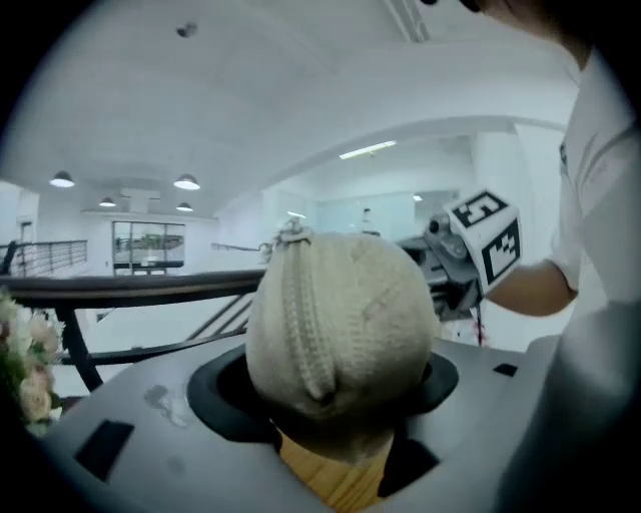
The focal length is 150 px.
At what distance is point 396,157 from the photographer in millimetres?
2642

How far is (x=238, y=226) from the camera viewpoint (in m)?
3.85

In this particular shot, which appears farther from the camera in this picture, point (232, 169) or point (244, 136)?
point (232, 169)

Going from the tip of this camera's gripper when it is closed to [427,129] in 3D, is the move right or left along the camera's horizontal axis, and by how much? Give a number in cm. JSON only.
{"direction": "right", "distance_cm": 82.8}

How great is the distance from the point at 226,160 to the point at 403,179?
4335mm

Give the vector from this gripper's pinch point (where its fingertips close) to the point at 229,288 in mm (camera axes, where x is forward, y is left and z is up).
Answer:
(319, 305, -49)

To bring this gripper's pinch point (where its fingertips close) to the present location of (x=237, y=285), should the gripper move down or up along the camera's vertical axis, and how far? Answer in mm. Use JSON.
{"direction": "down", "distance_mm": 42}

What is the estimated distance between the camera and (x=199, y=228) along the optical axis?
5.21m

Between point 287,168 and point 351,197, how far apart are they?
196.1 cm

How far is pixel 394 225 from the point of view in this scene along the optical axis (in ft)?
9.45

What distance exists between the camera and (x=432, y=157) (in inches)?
87.79

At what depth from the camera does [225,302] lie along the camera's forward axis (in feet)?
5.32

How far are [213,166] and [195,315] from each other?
408.7 centimetres

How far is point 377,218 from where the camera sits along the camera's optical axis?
3106 mm

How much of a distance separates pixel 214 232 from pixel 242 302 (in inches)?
214.44

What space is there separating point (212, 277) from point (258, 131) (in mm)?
3411

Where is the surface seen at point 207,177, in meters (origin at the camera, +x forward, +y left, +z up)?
(3.727, 3.614, 2.424)

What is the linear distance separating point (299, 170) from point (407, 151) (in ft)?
7.47

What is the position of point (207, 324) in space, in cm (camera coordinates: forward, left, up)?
(143.1, 136.2, -80.4)

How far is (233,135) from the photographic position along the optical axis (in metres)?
2.47

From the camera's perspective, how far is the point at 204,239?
5.34m

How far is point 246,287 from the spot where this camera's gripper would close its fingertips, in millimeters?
455

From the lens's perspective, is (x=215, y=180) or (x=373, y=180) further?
(x=215, y=180)

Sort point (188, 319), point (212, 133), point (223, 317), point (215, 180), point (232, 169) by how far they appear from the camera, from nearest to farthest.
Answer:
point (188, 319) < point (223, 317) < point (212, 133) < point (232, 169) < point (215, 180)

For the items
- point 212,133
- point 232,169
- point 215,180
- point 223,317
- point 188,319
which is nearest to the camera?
point 188,319

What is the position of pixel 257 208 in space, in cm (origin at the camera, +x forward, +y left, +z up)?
(308.8, 145.0, 102.6)

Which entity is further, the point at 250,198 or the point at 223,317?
the point at 250,198
